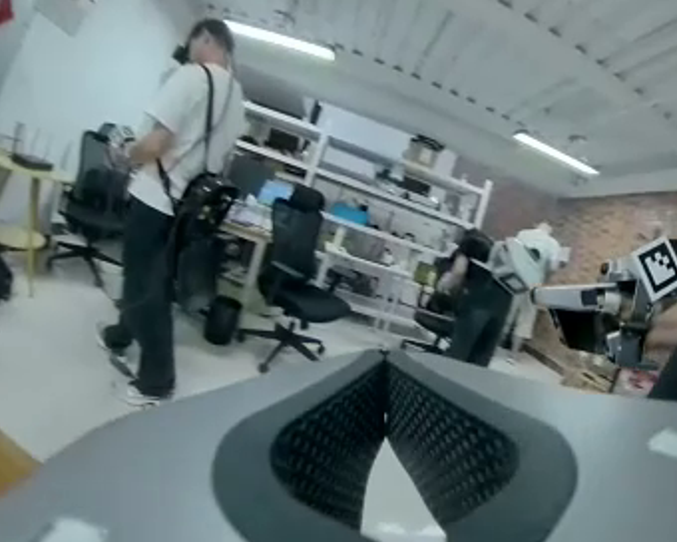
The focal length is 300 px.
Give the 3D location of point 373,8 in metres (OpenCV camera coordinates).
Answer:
(0.245, -2.246, 1.955)

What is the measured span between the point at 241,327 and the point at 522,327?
312.5 centimetres

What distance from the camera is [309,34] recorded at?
2.715m

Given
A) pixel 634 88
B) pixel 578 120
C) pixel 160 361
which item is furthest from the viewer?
pixel 578 120

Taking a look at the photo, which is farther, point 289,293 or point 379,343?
point 379,343

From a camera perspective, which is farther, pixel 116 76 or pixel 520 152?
pixel 520 152

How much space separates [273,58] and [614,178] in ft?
15.278

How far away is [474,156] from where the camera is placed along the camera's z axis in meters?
3.425

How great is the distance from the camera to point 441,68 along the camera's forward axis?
2504mm

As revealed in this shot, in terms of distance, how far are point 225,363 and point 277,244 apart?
0.788 meters

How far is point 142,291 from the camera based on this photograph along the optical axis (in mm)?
1065

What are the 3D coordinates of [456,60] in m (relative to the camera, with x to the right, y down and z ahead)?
(1.121, -1.996, 2.265)

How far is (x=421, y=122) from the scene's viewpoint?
10.786 feet

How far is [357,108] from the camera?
10.782ft

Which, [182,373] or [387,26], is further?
[387,26]

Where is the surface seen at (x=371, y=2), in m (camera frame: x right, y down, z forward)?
(0.219, -2.244, 1.886)

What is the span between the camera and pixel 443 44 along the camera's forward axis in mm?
2118

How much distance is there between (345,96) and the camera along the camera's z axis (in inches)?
126.18

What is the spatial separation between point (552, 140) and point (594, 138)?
580 millimetres

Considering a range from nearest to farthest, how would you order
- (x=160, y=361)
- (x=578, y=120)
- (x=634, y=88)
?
1. (x=160, y=361)
2. (x=634, y=88)
3. (x=578, y=120)

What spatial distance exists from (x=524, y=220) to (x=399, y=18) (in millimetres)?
3647

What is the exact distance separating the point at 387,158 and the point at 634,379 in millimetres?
3381

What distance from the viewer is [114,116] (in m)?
2.153
